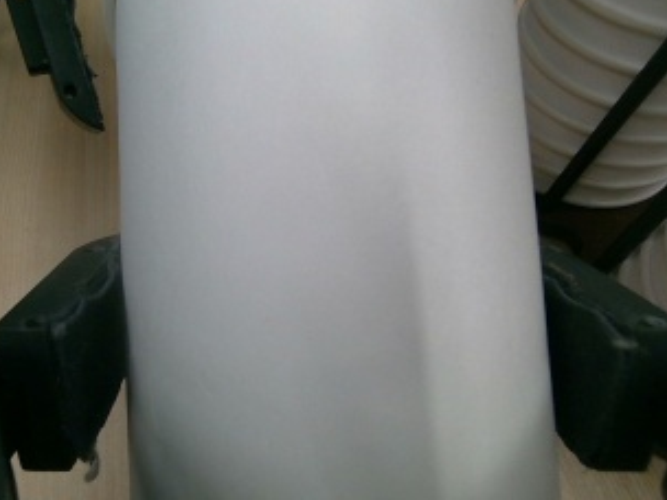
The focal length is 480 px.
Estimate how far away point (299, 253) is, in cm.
6.1
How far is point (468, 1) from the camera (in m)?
0.07
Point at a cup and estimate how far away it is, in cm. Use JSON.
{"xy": [325, 226], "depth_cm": 6.0}
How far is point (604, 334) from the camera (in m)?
0.06
